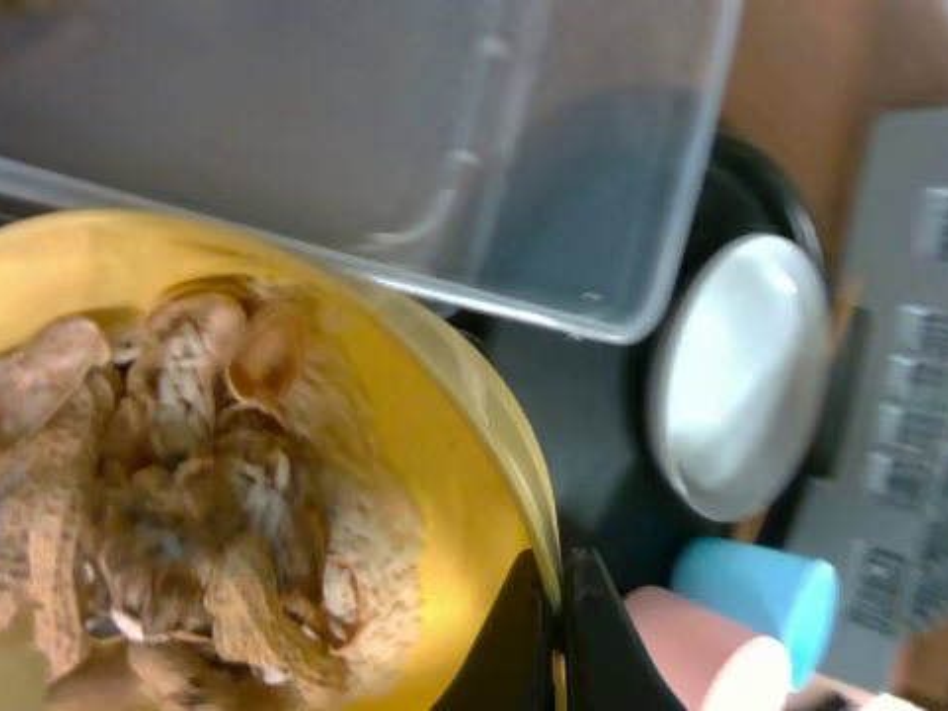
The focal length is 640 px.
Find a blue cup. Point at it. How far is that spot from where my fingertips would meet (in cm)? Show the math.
Where the fingertips would meet: at (557, 583), depth: about 9.5 cm
Blue cup: at (763, 585), depth: about 37.5 cm
Forward = object depth - fingertip depth = 37.5 - 9.5 = 28.0 cm
Right of the fingertips: about 11.8 cm
Down from the fingertips: about 10.1 cm
Distance = sqrt(forward^2 + right^2 + down^2) = sqrt(28.0^2 + 11.8^2 + 10.1^2) = 32.0 cm
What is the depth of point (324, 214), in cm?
22.6
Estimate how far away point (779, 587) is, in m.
0.37
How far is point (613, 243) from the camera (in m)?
0.21
